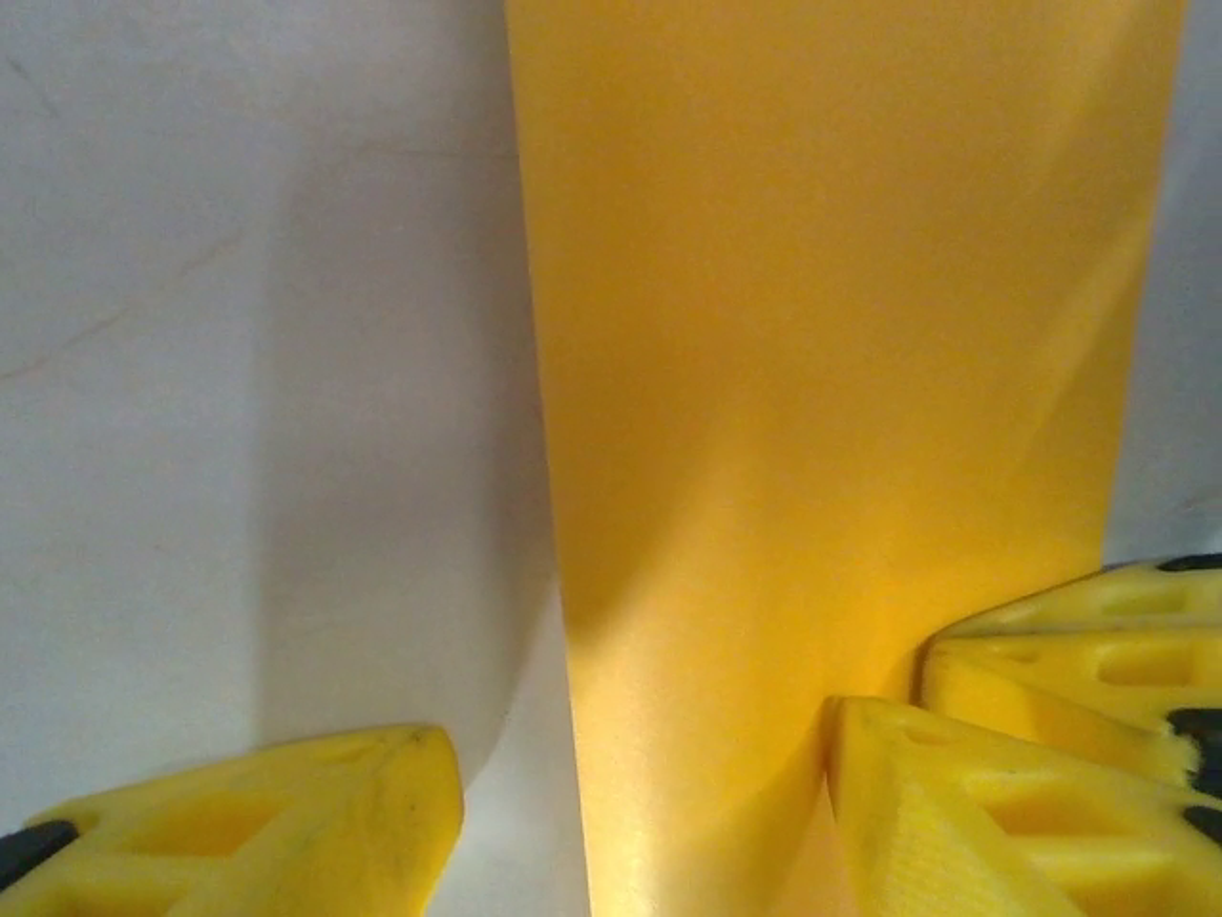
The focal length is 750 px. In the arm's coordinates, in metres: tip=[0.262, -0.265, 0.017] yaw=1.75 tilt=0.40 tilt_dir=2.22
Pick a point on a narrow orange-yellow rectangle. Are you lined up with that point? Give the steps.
Narrow orange-yellow rectangle: pixel (821, 344)
Spot straight below the gripper: (624, 737)
Offset right in the picture ≈ 0.024 m
Offset up in the picture ≈ 0.048 m
Picture right, in the arm's axes = (cos(yaw), sin(yaw)) = (cos(1.75), sin(1.75)) = (-0.178, 0.984)
Picture up, in the arm's axes = (-sin(yaw), cos(yaw)) = (-0.984, -0.178)
Move = offset right * picture right + offset up * picture up = 0.024 * (-0.178, 0.984) + 0.048 * (-0.984, -0.178) = (-0.052, 0.015) m
New position = tip + move = (0.262, -0.265) + (-0.052, 0.015) = (0.210, -0.250) m
Length of the move = sqrt((-0.052)^2 + 0.015^2) = 0.054 m
Lined up (within 0.02 m)? 0.054 >= 0.02, so no
